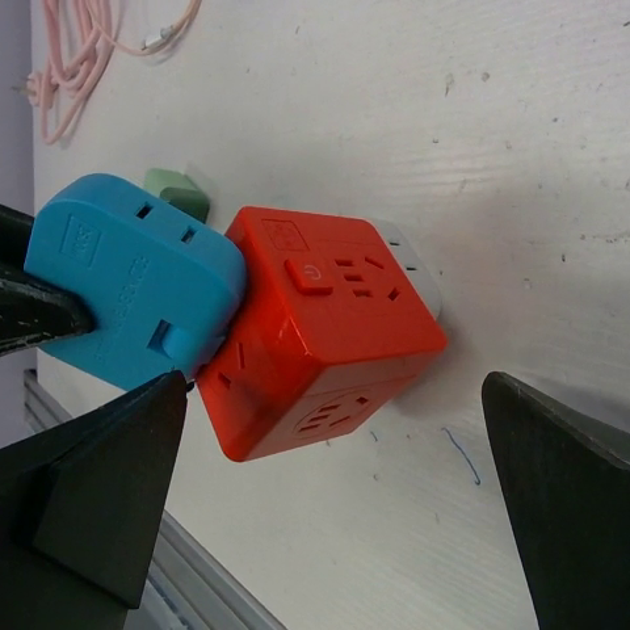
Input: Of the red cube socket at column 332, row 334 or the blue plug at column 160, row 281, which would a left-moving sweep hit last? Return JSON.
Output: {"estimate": "the blue plug"}
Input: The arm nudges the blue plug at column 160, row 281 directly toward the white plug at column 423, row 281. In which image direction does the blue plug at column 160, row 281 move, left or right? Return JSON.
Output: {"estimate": "right"}
